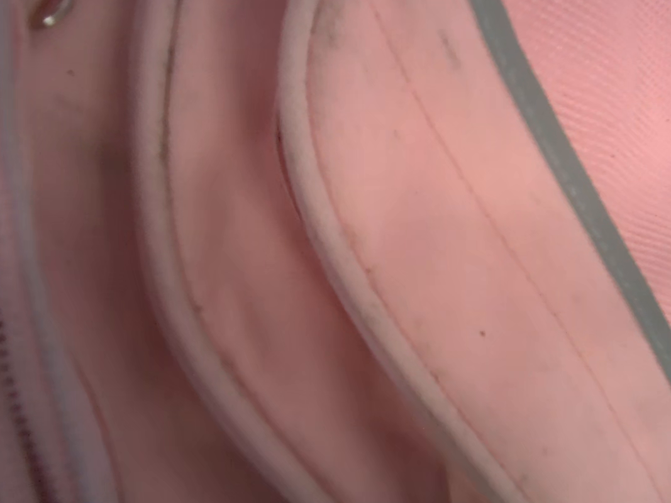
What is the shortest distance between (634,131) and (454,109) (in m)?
0.062

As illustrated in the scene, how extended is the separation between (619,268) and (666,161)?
3.6 cm

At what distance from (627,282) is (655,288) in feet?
0.046

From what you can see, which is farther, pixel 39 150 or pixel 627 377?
pixel 627 377

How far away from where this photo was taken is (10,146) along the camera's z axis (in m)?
0.073

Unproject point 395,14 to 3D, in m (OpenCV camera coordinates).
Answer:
(0.011, -0.040, 0.076)

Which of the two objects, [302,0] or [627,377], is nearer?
[302,0]

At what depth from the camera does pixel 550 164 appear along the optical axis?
92 millimetres

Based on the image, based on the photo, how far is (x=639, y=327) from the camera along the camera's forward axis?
0.356 ft

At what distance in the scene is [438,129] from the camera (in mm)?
81

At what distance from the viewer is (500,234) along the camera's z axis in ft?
0.291

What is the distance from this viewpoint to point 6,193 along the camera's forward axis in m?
0.074

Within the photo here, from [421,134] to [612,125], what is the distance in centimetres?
6.0

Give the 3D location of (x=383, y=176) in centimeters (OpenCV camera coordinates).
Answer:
(0.9, -1.3, 7.8)

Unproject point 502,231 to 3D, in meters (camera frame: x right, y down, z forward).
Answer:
(0.037, -0.004, 0.089)

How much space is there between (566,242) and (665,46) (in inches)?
2.58

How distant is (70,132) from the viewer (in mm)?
79

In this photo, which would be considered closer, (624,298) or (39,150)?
(39,150)

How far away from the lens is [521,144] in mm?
88

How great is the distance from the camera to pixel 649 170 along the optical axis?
0.109 metres

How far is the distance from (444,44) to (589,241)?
5.8 cm
